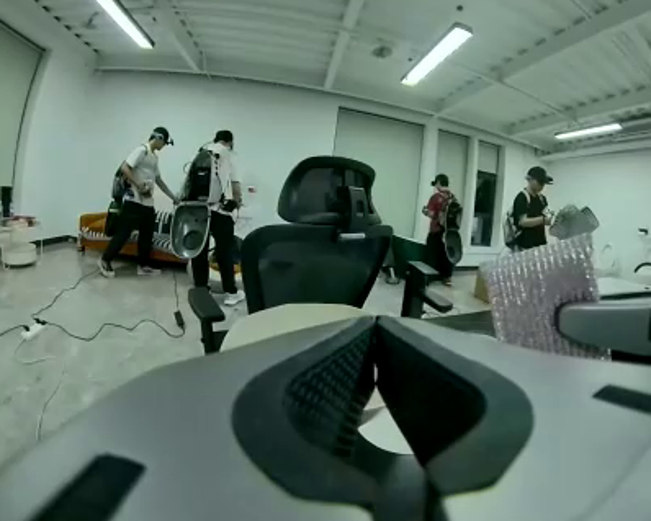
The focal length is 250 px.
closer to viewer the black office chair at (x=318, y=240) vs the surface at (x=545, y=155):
black office chair at (x=318, y=240)
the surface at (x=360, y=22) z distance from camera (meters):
1.64
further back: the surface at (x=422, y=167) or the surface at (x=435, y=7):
surface at (x=422, y=167)
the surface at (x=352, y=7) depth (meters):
1.33
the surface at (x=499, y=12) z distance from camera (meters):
1.03
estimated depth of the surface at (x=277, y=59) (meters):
2.58
